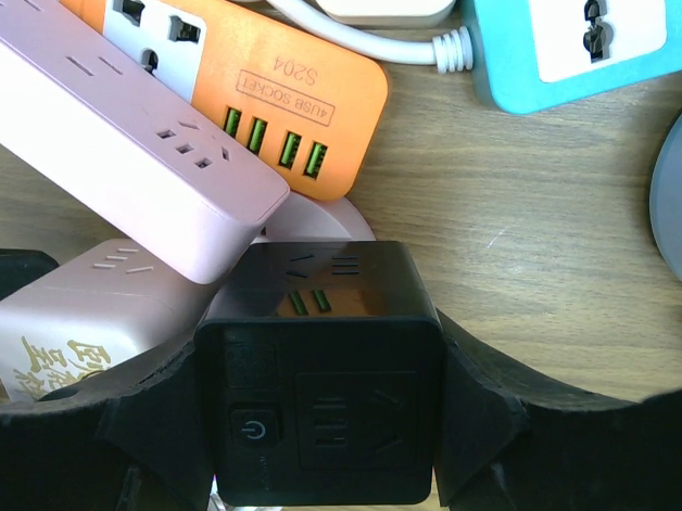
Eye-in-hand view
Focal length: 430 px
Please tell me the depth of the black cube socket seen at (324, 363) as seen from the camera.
10.4cm
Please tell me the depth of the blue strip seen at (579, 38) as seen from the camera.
12.1cm
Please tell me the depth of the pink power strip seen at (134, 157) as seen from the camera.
10.5cm
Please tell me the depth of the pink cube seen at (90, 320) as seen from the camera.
11.2cm
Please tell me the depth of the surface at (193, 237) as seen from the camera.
11.2cm
